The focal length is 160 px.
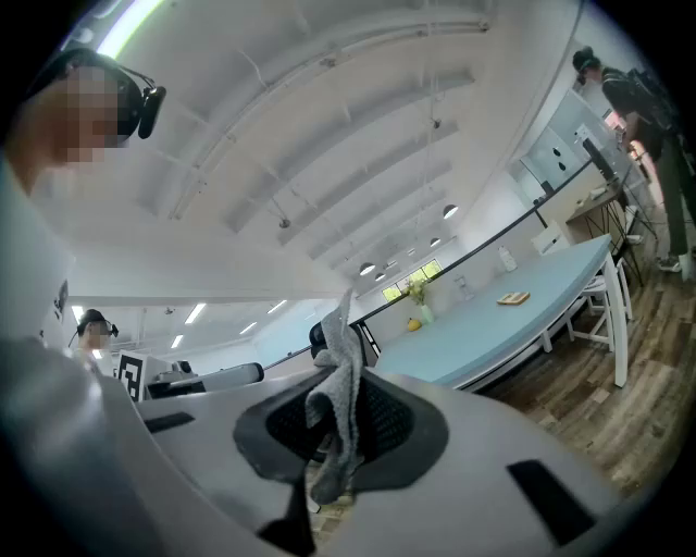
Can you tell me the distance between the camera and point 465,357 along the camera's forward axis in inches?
15.84

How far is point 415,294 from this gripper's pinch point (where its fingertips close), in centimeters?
105.3

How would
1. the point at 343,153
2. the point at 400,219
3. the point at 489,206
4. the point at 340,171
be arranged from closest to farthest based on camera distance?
the point at 343,153 < the point at 340,171 < the point at 489,206 < the point at 400,219

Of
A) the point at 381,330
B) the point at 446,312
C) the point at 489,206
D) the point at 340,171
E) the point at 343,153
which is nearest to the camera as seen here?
the point at 446,312

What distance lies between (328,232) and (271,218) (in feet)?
5.906

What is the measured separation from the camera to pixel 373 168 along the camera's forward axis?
3.252 meters

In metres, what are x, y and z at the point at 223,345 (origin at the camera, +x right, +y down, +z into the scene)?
(-4.341, 2.158, 4.799)

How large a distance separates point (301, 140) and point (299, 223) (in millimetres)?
1910

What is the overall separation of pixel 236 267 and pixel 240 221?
87.2 centimetres

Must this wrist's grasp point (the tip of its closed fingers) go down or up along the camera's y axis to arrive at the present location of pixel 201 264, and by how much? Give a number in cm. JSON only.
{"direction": "up", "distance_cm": 34.5}

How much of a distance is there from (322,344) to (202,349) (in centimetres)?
552.8

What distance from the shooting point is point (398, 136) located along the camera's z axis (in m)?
2.683

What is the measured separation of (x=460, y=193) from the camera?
4.435 meters

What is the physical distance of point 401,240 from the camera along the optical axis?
652.3cm

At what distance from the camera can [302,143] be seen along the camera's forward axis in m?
2.061

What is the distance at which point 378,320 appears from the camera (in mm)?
1226

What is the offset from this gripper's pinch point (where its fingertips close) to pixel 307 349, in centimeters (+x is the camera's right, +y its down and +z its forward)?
(-33.7, 51.7, 124.5)

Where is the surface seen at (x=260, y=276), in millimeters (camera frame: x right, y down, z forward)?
(-1706, -144, 3030)

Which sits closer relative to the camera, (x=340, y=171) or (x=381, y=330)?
(x=381, y=330)

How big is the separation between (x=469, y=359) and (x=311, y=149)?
3190 millimetres

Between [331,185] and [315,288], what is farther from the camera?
[315,288]

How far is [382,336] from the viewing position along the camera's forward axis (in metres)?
1.208

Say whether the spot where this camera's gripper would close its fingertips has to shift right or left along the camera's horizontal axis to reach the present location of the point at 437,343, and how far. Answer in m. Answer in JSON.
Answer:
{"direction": "right", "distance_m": 0.402}

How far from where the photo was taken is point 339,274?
6525 millimetres

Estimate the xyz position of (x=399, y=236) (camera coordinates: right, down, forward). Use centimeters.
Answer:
(211.8, -190.6, 628.0)

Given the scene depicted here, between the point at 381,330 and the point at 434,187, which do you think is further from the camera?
the point at 434,187

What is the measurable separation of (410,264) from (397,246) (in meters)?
0.975
